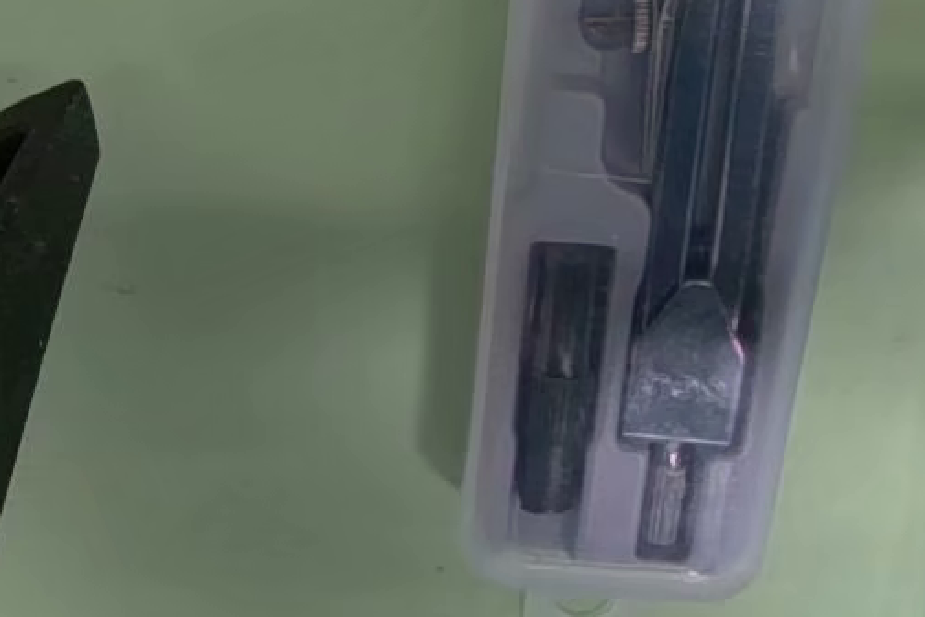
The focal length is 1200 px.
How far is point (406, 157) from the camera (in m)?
0.138
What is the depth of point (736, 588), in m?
0.144
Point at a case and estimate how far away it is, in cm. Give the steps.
Location: (670, 153)
Edge pixels: (507, 51), (853, 82)
Span in the image = √((853 − 507)² + (82 − 51)²) = 347 px
Physical span ≈ 3.8 cm
Depth = focal length × physical span / span in the image = 1200 × 3.8 / 347 = 13.1 cm
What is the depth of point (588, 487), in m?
0.138
